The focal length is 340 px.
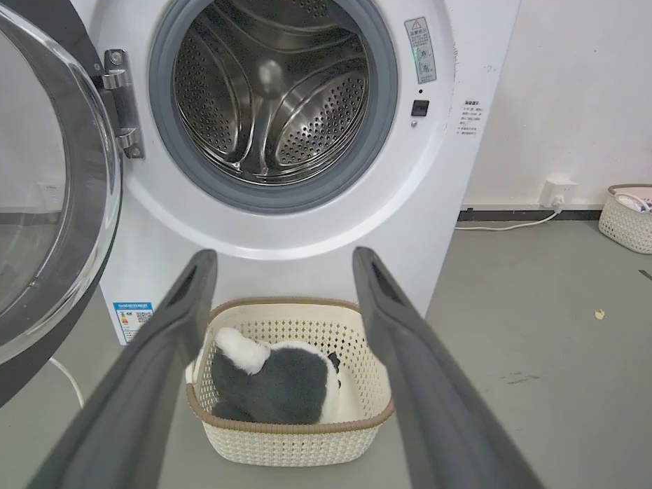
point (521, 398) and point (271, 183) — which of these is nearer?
point (271, 183)

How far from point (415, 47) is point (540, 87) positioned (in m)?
0.81

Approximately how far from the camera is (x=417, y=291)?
0.66 meters

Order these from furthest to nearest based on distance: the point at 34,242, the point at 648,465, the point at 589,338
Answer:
the point at 589,338 > the point at 648,465 > the point at 34,242

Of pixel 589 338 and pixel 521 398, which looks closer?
pixel 521 398

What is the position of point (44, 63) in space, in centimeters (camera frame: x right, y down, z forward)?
(-22.1, -14.3, 24.0)

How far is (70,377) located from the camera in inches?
23.63

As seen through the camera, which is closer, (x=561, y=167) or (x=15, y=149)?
(x=15, y=149)

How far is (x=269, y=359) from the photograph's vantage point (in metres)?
0.54

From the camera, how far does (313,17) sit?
649 millimetres

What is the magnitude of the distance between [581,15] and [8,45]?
4.168ft

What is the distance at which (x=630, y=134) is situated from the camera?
46.01 inches

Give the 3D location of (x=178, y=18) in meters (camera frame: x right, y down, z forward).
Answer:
(-0.180, -0.277, 0.394)

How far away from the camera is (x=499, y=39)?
0.45m

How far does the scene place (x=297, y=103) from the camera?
2.581ft

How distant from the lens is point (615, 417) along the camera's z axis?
65.4cm

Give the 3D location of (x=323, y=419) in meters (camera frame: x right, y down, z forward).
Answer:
(-0.006, 0.256, 0.505)

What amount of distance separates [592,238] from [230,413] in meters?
1.28

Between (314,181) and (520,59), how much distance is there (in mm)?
832

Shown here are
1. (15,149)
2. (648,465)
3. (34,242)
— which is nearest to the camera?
(15,149)

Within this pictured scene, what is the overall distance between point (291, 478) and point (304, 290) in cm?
29.1

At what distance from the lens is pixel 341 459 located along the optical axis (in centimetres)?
51.6

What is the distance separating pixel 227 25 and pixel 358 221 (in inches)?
19.03
